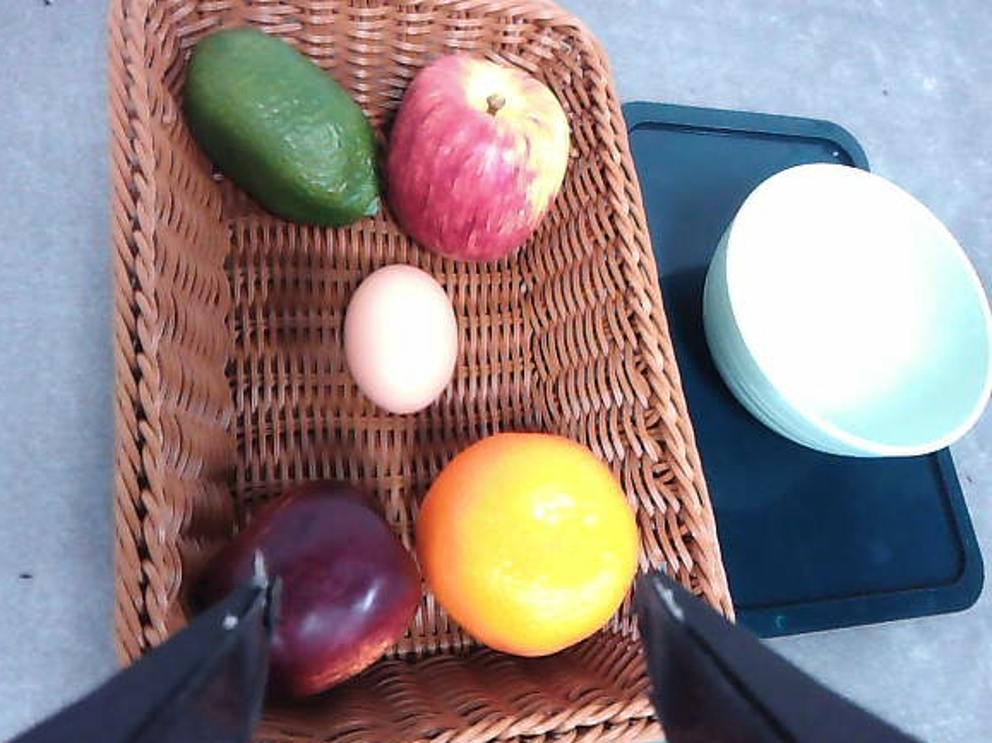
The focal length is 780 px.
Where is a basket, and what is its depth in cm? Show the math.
Pixel: (240, 406)
Endpoints: (114, 330), (664, 323)
Span in the image = sqrt((664 - 114)^2 + (330 - 323)^2) = 550 px
True span ≈ 19.8 cm
Distance from the camera = focal length * true span / span in the image = 780 * 19.8 / 550 = 28.1 cm
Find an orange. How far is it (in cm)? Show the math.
Pixel: (525, 521)
Endpoints: (456, 459), (601, 624)
Span in the image = sqrt((601 - 456)^2 + (624 - 459)^2) = 220 px
True span ≈ 7.3 cm
Distance from the camera = focal length * true span / span in the image = 780 * 7.3 / 220 = 25.9 cm
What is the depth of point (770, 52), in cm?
46.3
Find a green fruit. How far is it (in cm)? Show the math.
Pixel: (274, 120)
Endpoints: (239, 184), (329, 78)
Span in the image = sqrt((329 - 239)^2 + (184 - 78)^2) = 139 px
True span ≈ 5.3 cm
Distance from the camera = focal length * true span / span in the image = 780 * 5.3 / 139 = 29.7 cm
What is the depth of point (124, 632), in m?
0.219
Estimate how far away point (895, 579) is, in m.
0.373
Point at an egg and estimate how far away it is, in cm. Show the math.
Pixel: (400, 317)
Endpoints: (400, 264), (400, 413)
Span in the image = 413 - 264 = 149 px
True span ≈ 5.9 cm
Distance from the camera = focal length * true span / span in the image = 780 * 5.9 / 149 = 30.9 cm
